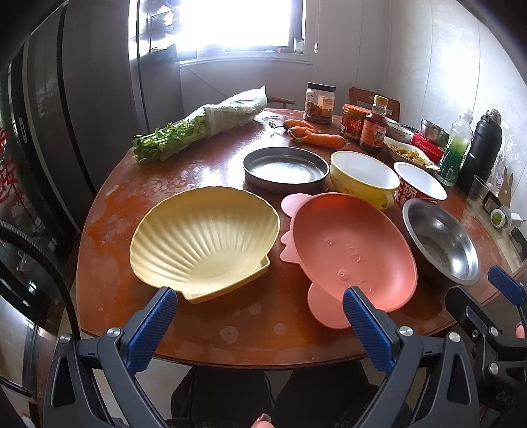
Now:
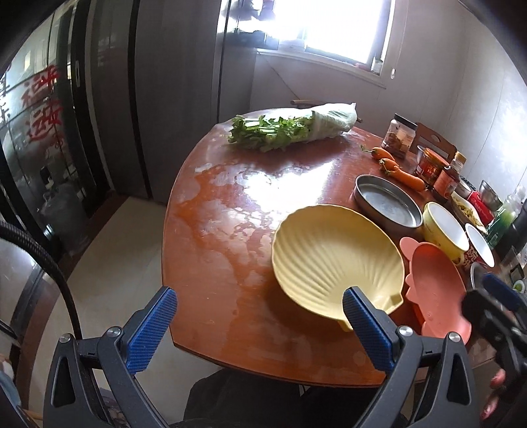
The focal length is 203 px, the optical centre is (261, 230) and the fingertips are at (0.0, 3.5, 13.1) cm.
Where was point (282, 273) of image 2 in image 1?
[138, 264]
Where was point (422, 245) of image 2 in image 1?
[318, 197]
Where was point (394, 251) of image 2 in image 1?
[270, 212]
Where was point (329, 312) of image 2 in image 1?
[190, 287]
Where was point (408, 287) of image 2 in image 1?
[284, 247]
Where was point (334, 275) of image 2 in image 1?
[199, 252]
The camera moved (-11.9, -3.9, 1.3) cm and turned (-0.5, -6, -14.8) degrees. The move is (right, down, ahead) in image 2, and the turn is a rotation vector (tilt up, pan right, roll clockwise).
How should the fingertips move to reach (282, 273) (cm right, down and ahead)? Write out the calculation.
Match in image 1: (138, 264)
Lens distortion: too large to triangulate
Depth by eye ≈ 17.1 cm
Right of the camera = (x - centre x) × depth / focal length = (282 - 261) × 17.1 / 203 = 1.8 cm
Down from the camera = (y - centre y) × depth / focal length = (273 - 230) × 17.1 / 203 = 3.6 cm
Offset = (right, down, depth) - fingertips = (1.8, 3.6, 17.1) - (0.0, 3.5, 13.1) = (1.8, 0.1, 4.0) cm
If I closed now, would that point be between the fingertips? no
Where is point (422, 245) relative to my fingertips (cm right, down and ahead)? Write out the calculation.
Match in image 1: (318, 197)
Lens distortion: too large to triangulate
Depth by eye ≈ 21.1 cm
Right of the camera ≈ 21.9 cm
Down from the camera ≈ 2.1 cm
Offset = (right, down, depth) - fingertips = (21.9, 2.1, 21.1) - (0.0, 3.5, 13.1) = (21.9, -1.4, 8.0) cm
If I closed now, would that point be between the fingertips? no
